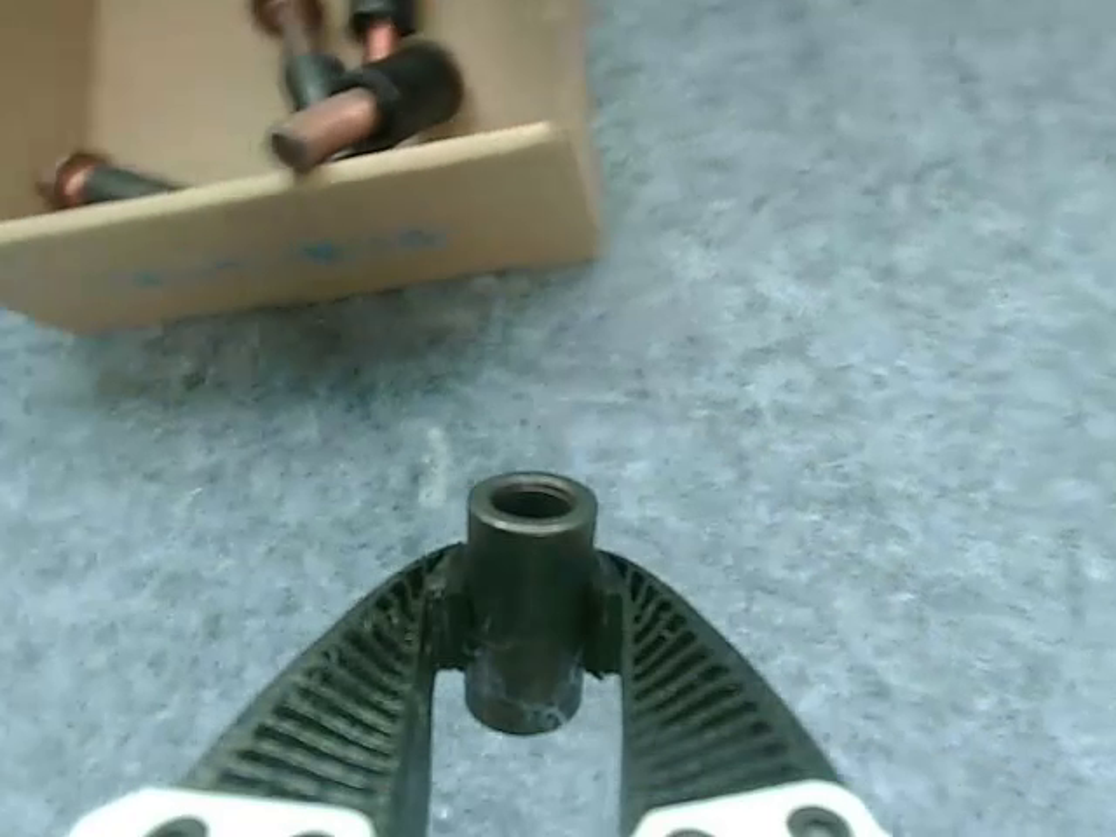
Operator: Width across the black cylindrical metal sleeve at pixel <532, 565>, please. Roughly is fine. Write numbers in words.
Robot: Seventeen millimetres.
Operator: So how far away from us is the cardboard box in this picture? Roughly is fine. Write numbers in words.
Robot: Two hundred thirty millimetres.
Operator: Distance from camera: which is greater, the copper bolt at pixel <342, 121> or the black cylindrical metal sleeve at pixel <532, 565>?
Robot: The copper bolt.
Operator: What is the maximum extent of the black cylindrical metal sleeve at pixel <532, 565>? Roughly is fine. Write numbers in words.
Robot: Thirty-seven millimetres.
